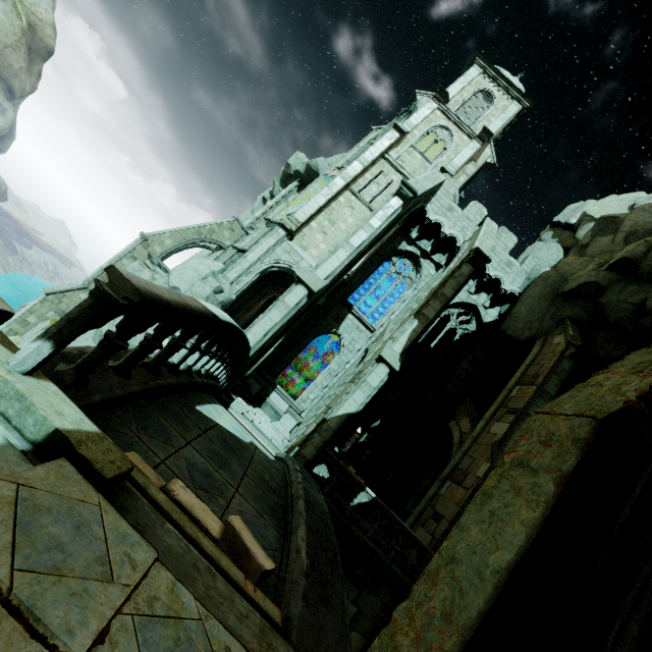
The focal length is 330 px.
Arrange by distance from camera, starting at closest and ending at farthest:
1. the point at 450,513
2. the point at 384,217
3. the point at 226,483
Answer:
the point at 226,483, the point at 450,513, the point at 384,217

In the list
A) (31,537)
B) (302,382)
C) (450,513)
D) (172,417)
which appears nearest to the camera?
(31,537)

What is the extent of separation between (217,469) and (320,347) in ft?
72.1

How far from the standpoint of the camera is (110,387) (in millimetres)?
3451

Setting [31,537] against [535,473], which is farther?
[535,473]

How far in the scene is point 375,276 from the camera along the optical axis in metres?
20.2

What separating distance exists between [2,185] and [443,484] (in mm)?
63835

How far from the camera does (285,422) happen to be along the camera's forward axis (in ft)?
54.2

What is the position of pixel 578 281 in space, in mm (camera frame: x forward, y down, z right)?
(16078, -2186, 12435)

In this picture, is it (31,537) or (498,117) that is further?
(498,117)

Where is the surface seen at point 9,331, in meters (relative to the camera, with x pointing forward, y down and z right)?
(19.16, 0.33, -18.59)

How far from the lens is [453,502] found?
12.3m

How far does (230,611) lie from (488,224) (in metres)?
20.3

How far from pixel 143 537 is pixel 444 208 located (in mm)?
21082

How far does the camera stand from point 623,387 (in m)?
3.00

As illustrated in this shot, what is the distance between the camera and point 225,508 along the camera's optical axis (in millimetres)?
3885

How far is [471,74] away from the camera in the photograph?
24.6 metres

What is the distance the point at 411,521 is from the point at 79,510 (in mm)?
14367

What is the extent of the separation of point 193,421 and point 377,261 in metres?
16.2

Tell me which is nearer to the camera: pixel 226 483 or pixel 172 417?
pixel 226 483

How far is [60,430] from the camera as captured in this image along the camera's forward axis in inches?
87.0

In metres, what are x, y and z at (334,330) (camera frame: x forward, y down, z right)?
(18.44, 0.26, 0.49)

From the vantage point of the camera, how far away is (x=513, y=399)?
14312mm
